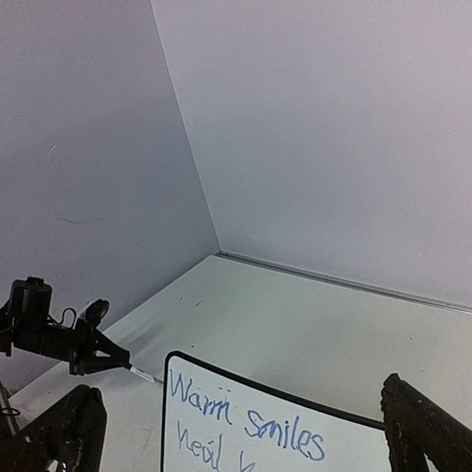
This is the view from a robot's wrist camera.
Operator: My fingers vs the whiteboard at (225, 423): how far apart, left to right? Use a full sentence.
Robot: For the fingers to line up with the whiteboard at (225, 423), the hand should shift 1.7 centimetres left.
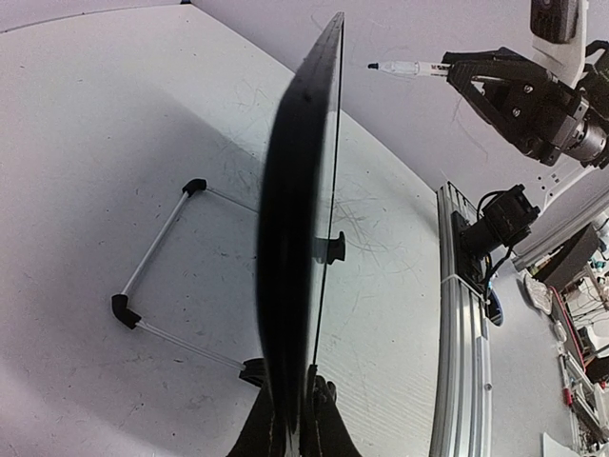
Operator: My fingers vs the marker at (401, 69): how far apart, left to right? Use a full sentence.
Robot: For the fingers to line up with the marker at (401, 69), the hand should shift 7.1 centimetres right.
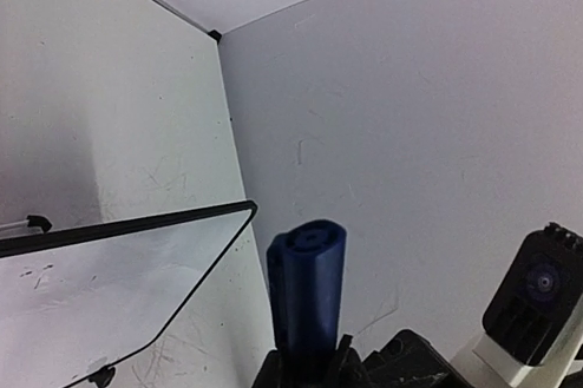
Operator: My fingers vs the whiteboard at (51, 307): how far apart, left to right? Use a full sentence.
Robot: For the fingers to line up with the whiteboard at (51, 307), the hand should shift 13.7 centimetres left.
